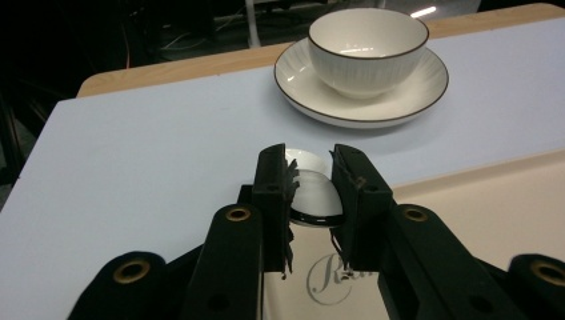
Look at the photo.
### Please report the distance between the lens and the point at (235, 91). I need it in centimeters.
35.0 cm.

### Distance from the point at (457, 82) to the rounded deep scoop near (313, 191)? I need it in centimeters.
32.6 cm.

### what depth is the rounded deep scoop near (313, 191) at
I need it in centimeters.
9.6 cm.

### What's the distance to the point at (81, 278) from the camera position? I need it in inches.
8.1 in.

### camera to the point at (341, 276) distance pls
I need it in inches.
7.6 in.

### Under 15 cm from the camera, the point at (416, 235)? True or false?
True.

